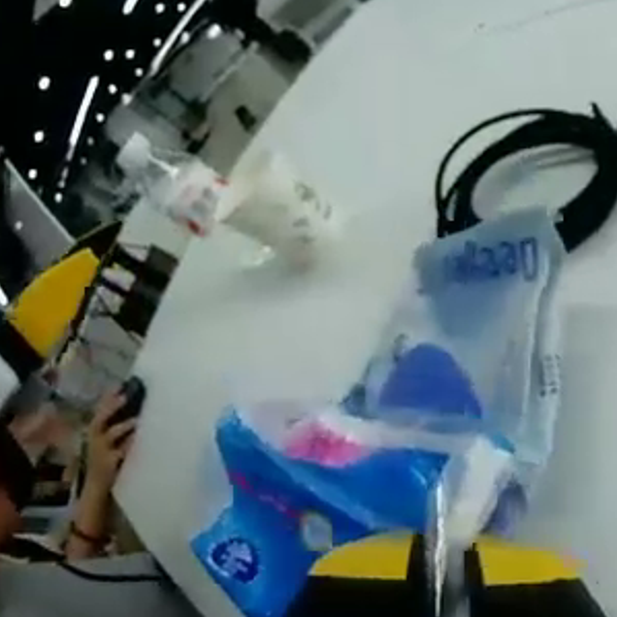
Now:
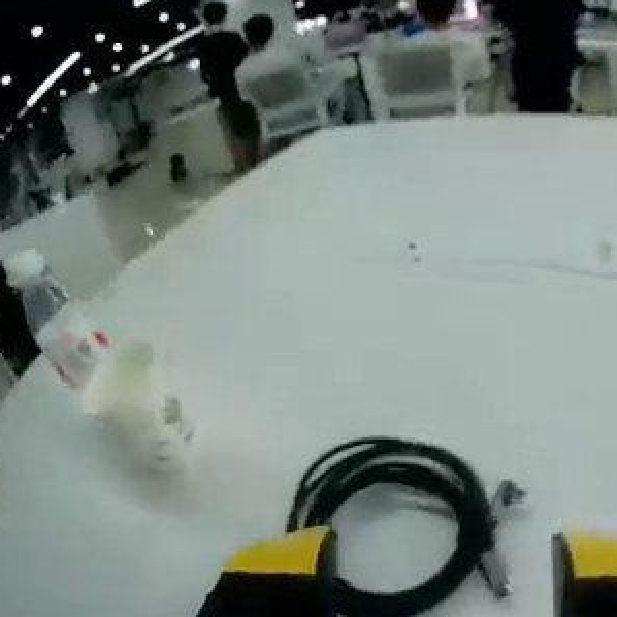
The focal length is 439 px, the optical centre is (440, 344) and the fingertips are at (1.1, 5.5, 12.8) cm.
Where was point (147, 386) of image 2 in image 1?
[273, 172]
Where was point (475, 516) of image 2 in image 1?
[607, 141]
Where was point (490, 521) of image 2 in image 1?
out of view
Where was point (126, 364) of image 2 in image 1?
[251, 174]
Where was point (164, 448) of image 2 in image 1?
[305, 228]
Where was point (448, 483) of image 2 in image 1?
[570, 126]
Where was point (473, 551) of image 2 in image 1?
[614, 166]
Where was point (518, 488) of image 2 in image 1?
out of view
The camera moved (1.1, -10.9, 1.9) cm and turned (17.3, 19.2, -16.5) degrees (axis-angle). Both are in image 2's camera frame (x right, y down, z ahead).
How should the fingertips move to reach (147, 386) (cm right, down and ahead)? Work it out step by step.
In image 1: (273, 172)
Lens distortion: too large to triangulate
Estimated depth ≈ 23.5 cm
Right of the camera ≈ -18.8 cm
Down from the camera ≈ 2.7 cm
Offset = (right, down, depth) − fingertips = (-18.8, 2.7, 23.5) − (1.1, 5.5, 12.8) = (-19.9, -2.8, 10.7) cm
Between the fingers? no
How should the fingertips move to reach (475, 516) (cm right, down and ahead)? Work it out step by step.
In image 1: (607, 141)
Lens distortion: too large to triangulate
Estimated depth ≈ 21.0 cm
Right of the camera ≈ 1.8 cm
Down from the camera ≈ 8.8 cm
Offset = (right, down, depth) − fingertips = (1.8, 8.8, 21.0) − (1.1, 5.5, 12.8) = (0.7, 3.3, 8.2) cm
Between the fingers? no
